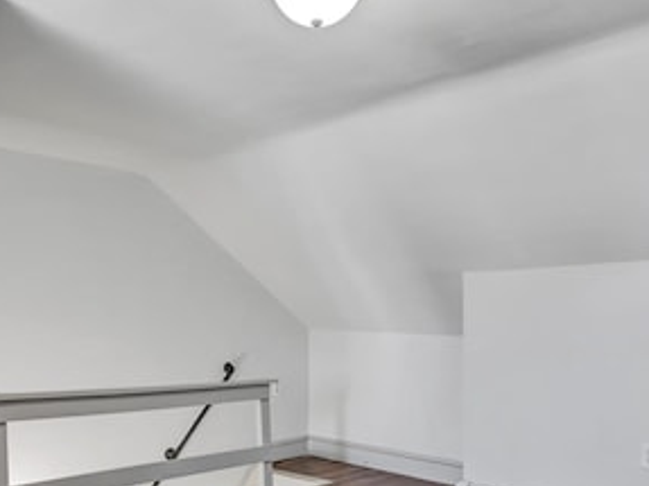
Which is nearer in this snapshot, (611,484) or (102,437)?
(611,484)

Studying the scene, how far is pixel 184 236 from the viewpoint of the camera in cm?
470

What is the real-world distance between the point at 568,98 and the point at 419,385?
97.6 inches

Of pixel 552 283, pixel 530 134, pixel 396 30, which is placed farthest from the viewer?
pixel 552 283

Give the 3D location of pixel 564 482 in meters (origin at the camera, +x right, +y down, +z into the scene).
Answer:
(1.24, 1.27, 3.48)

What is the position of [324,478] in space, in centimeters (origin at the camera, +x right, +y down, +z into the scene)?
(-1, 168, 460)

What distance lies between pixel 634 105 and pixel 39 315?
3.19 meters

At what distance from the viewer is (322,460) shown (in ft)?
17.0

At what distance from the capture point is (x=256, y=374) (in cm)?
504

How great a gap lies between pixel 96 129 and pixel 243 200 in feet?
3.45

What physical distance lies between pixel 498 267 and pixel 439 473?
1579 millimetres

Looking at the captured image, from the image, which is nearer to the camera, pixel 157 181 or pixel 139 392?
pixel 139 392

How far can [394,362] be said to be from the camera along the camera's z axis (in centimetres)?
490

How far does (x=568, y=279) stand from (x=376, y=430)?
1.97m

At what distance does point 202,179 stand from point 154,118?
2.99ft

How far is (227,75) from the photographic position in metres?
2.95

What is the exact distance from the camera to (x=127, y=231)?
436 cm

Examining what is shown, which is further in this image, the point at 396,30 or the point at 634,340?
the point at 634,340

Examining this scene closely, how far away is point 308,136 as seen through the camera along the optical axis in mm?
3626

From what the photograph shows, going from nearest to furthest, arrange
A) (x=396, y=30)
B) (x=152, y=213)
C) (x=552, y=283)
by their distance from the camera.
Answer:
1. (x=396, y=30)
2. (x=552, y=283)
3. (x=152, y=213)

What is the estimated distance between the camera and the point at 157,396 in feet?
10.5

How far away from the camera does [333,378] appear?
5.31m

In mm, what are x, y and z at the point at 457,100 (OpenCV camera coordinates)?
(559, -587, 3058)
